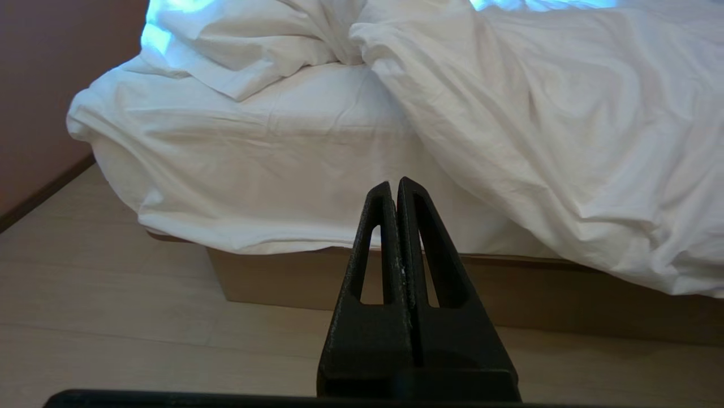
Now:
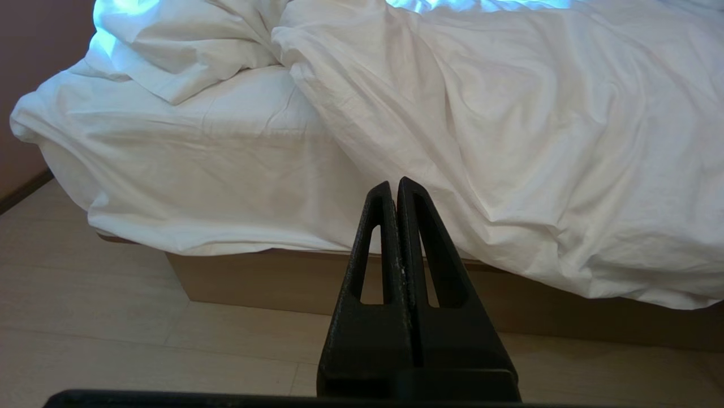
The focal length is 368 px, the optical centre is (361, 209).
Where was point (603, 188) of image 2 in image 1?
[691, 184]
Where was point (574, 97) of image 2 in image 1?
[656, 94]
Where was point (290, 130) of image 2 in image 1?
[360, 127]
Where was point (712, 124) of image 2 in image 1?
out of view
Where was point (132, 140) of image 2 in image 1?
[192, 137]
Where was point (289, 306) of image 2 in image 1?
[331, 306]
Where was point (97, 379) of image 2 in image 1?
[140, 380]
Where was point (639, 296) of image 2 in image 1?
[717, 293]
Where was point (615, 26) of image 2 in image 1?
[680, 24]
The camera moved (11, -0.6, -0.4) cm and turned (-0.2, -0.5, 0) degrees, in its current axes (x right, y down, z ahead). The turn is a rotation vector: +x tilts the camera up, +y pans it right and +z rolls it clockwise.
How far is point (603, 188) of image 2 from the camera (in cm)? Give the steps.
Match in image 1: (691, 184)
Lens distortion: small
With the camera's turn undone = (691, 184) rotated by (0.2, 0.5, 0) degrees = (697, 183)
Parallax in x = 697 - 603 = 94 px
Pixels from centre = 697 - 361 = 336 px
Depth = (focal length * move right - pixels from centre * move ahead) / parallax = (368 * 11 - 336 * (-0.4)) / 94 = (4048 - (-134.4)) / 94 = 4182.4 / 94 = 44.5 cm
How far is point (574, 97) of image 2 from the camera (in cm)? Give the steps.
Match in image 1: (656, 94)
Lens distortion: small
With the camera's turn undone = (656, 94) rotated by (0.2, 0.5, 0) degrees = (662, 92)
Parallax in x = 662 - 574 = 88 px
Pixels from centre = 662 - 361 = 301 px
Depth = (focal length * move right - pixels from centre * move ahead) / parallax = (368 * 11 - 301 * (-0.4)) / 88 = (4048 - (-120.4)) / 88 = 4168.4 / 88 = 47.4 cm
